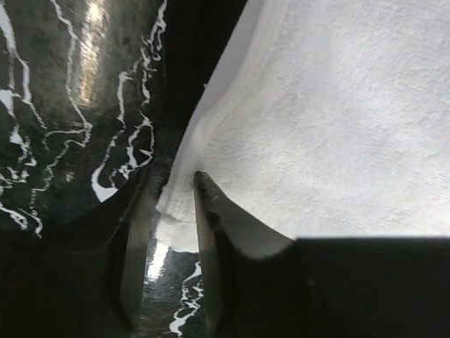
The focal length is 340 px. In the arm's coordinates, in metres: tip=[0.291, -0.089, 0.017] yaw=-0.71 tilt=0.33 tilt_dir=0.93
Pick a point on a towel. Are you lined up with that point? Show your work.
Towel: pixel (321, 125)
Spot straight below the gripper: (173, 170)
Gap right in the picture ~ 0.062 m
Gap up in the picture ~ 0.027 m
Picture right, in the arm's axes = (cos(yaw), sin(yaw)) = (cos(-0.71), sin(-0.71)) = (0.758, -0.652)
Picture up, in the arm's axes = (-sin(yaw), cos(yaw)) = (0.652, 0.758)
Move = gap right * picture right + gap up * picture up = 0.062 * (0.758, -0.652) + 0.027 * (0.652, 0.758) = (0.065, -0.020) m
Target = tip + move = (0.291, -0.089) + (0.065, -0.020) = (0.356, -0.109) m
Length of the move = sqrt(0.065**2 + (-0.020)**2) = 0.068 m
Lined up (within 0.02 m)? 0.068 >= 0.02, so no
